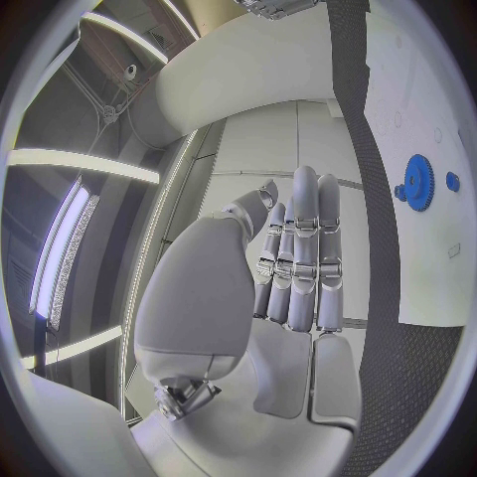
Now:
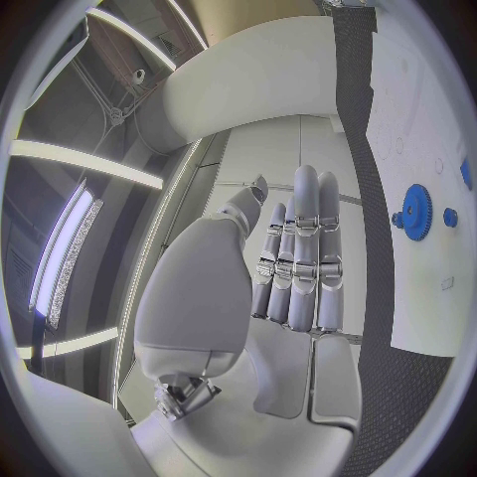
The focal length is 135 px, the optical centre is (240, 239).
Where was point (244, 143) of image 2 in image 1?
[241, 132]
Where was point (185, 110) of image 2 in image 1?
[179, 102]
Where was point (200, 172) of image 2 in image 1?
[197, 164]
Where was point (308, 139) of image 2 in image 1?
[305, 125]
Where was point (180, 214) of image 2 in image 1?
[178, 207]
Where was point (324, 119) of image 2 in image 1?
[321, 104]
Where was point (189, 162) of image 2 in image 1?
[185, 155]
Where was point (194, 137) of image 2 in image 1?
[189, 129]
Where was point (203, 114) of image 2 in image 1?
[197, 105]
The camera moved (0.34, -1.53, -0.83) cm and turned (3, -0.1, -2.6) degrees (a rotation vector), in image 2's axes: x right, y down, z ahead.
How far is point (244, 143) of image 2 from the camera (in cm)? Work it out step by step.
Same point in image 1: (241, 132)
Lens distortion: too large to triangulate
Estimated depth ≈ 141.2 cm
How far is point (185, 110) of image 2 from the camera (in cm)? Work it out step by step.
Same point in image 1: (179, 102)
Lens distortion: too large to triangulate
Estimated depth ≈ 113.7 cm
